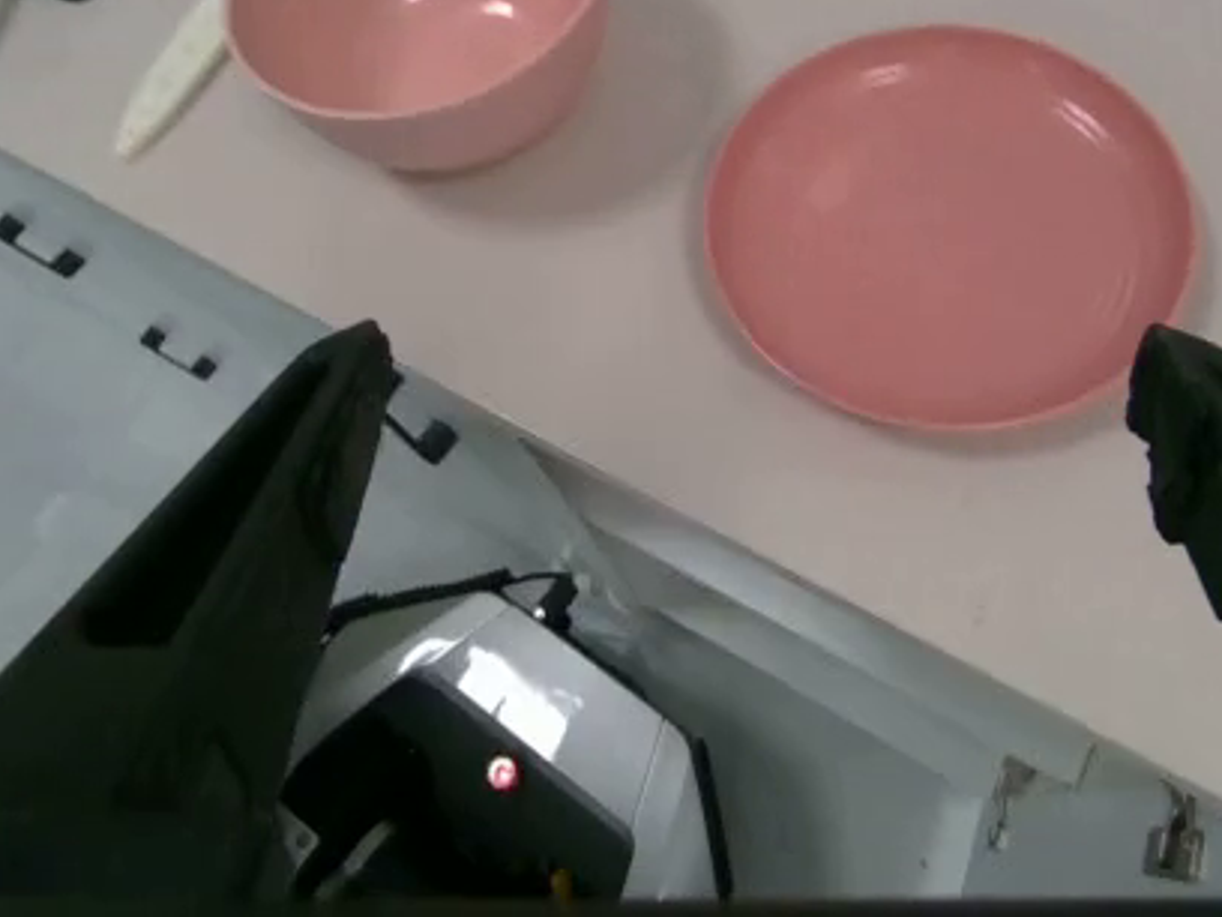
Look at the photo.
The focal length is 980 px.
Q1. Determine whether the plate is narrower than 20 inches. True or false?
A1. True.

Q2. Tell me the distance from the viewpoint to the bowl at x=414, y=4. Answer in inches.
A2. 16

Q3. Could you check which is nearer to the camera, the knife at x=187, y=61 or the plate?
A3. plate

